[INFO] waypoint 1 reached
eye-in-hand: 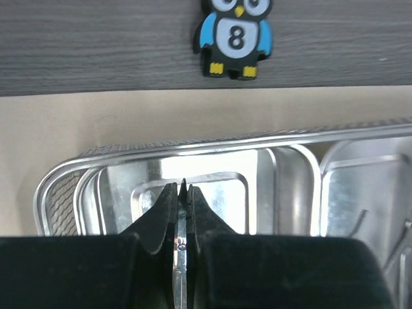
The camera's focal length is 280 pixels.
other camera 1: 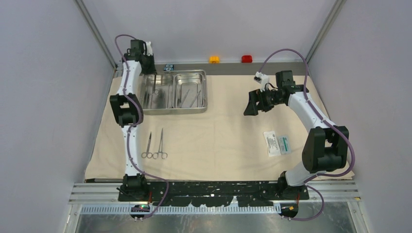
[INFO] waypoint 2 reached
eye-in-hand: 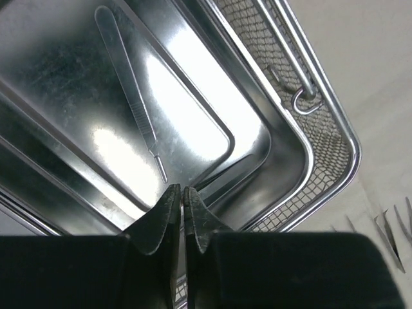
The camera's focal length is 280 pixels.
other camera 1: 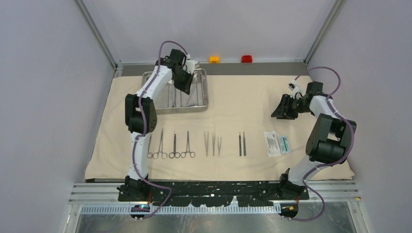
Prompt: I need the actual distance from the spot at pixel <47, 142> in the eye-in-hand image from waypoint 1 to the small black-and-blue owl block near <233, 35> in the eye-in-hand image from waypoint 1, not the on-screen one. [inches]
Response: 6.0

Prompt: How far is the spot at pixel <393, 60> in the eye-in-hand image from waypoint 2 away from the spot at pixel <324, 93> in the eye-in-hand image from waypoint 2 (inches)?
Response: 5.0

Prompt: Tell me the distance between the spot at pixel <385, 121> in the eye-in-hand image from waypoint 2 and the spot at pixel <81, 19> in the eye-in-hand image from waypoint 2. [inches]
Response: 10.2

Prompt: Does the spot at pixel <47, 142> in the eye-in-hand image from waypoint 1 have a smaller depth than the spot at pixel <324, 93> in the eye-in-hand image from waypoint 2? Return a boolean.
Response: False

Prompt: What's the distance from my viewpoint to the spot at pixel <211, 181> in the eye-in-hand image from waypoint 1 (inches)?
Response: 8.8

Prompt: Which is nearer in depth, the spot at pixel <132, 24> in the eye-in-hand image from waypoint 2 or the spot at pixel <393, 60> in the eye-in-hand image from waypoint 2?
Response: spot at pixel <132, 24> in the eye-in-hand image from waypoint 2

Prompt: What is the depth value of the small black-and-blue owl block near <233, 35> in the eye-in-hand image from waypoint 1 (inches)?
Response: 7.6

